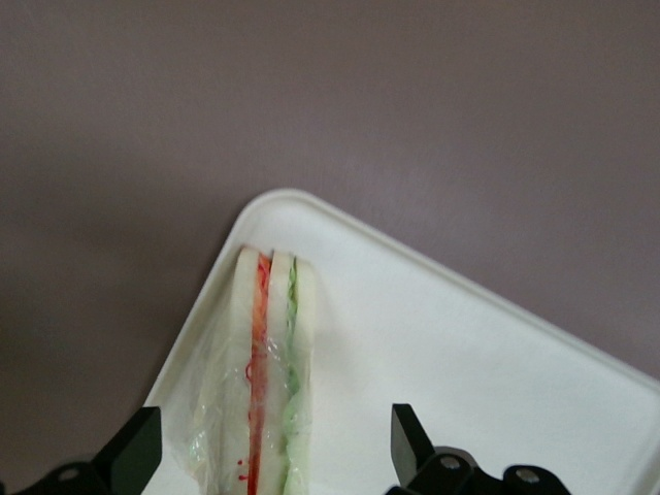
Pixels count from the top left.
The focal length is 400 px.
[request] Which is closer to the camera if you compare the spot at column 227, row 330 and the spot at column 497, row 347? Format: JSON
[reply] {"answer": "spot at column 227, row 330"}
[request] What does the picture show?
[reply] A plastic-wrapped sandwich with red and green fillings lies on a white tray on a brownish surface, with black gripper fingers at the bottom edge.
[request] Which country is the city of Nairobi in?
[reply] Nairobi is in Kenya.
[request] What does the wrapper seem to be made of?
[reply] Clear plastic film
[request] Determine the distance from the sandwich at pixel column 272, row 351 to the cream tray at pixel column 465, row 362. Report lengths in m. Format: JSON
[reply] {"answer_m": 0.143}
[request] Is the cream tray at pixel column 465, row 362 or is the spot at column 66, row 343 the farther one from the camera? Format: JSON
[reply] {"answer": "cream tray at pixel column 465, row 362"}
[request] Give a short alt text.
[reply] Wrapped sandwich on a pale tray
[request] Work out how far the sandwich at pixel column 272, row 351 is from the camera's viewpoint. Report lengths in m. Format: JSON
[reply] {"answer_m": 0.219}
